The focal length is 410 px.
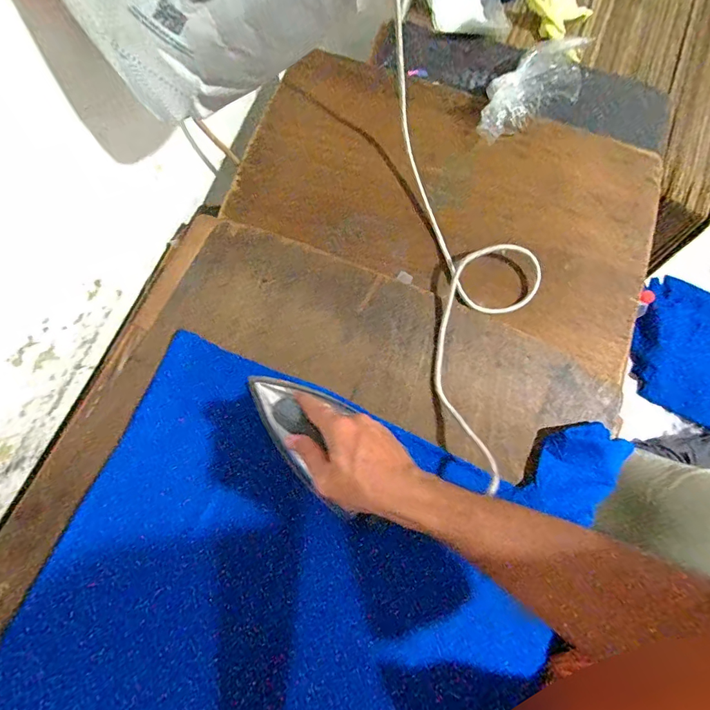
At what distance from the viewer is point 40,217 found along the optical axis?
389 mm

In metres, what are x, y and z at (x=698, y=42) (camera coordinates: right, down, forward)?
(0.547, -0.498, 0.650)

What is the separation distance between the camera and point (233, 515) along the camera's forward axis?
1.699ft

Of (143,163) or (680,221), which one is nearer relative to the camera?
(143,163)

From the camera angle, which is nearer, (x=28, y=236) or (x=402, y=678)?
(x=28, y=236)

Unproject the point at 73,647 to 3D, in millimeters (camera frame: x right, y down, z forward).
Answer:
(-306, 318, 443)

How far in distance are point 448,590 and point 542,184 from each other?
1.749 ft

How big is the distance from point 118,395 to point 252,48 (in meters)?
0.415

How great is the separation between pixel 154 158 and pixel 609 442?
0.640 metres

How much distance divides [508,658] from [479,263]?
1.495ft

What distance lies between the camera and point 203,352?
0.524 metres

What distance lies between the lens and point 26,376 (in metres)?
0.440

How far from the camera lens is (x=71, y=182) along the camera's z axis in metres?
0.405

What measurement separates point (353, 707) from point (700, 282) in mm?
1816

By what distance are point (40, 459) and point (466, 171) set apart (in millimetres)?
670

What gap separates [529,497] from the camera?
47.6 cm

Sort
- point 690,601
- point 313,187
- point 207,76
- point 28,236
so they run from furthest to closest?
1. point 313,187
2. point 28,236
3. point 207,76
4. point 690,601

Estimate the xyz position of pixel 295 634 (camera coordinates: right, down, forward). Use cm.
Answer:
(-6.9, 32.5, 47.6)

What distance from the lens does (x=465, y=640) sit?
0.454 meters

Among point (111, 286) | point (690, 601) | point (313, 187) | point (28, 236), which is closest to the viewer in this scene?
point (690, 601)

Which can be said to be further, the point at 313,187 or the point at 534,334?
the point at 313,187

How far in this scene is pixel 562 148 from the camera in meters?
0.566

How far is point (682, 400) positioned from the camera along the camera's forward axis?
4.265 ft
